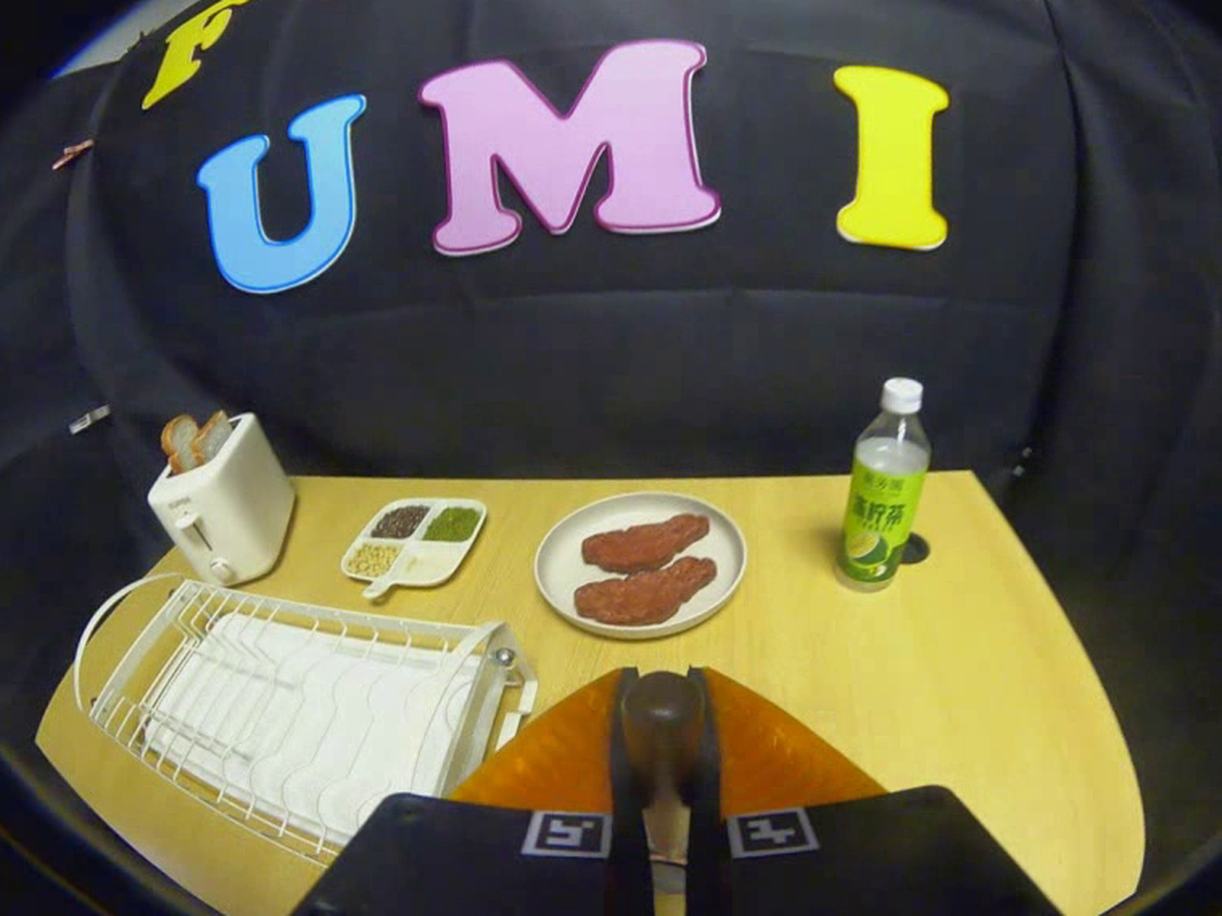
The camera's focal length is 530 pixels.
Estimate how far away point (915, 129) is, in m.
0.472
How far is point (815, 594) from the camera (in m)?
0.420
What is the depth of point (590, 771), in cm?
8.7
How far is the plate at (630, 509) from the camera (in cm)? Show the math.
True span: about 18.7 cm
Edges: (535, 565), (744, 565)
Apparent span = 744 - 535 = 209 px
Distance = focal length * true span / apparent span = 530 * 18.7 / 209 = 47.4 cm
